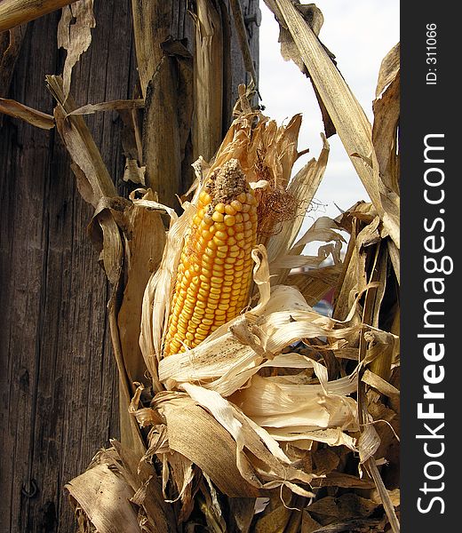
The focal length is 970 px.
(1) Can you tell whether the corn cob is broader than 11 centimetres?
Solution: no
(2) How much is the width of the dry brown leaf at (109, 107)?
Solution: Around 0.7 centimetres, I'd say.
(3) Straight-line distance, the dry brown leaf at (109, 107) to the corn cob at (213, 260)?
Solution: Approximately 19.8 centimetres.
